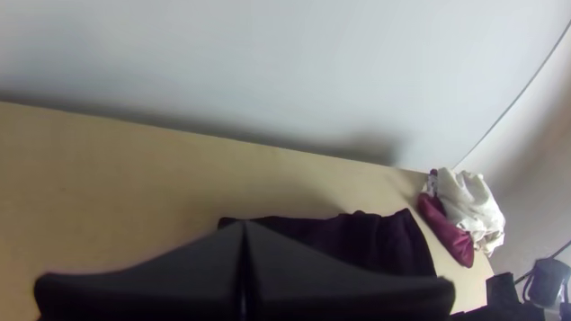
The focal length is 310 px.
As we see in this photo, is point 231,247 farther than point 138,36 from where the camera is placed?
No

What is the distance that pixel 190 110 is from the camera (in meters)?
0.584

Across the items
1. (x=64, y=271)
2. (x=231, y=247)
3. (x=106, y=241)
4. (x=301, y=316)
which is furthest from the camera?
(x=106, y=241)

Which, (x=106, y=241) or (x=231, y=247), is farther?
(x=106, y=241)

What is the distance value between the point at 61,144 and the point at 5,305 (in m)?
0.229

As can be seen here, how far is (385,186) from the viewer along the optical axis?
65.3 cm

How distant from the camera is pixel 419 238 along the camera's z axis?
1.439 ft

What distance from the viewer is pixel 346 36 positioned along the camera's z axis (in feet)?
1.816

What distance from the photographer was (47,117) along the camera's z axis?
34.4 centimetres

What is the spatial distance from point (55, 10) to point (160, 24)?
181mm

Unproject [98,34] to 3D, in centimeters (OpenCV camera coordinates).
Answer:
(-29.6, -20.5, 40.4)

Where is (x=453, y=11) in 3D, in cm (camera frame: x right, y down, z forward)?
(38.5, -31.9, 55.7)

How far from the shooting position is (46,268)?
0.771 feet

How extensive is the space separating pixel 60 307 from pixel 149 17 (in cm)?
48.7

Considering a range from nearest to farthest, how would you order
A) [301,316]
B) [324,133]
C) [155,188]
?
[301,316] < [155,188] < [324,133]

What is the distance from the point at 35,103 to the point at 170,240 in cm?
41.0

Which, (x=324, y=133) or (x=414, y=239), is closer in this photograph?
(x=414, y=239)

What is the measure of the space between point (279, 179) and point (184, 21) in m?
0.300

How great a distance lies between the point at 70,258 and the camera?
0.846ft

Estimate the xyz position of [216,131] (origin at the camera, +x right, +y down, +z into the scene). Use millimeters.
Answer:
(-147, -61, 649)

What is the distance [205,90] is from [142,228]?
31.6 cm

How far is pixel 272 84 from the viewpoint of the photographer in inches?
23.46

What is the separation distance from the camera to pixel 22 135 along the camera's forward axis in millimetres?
305
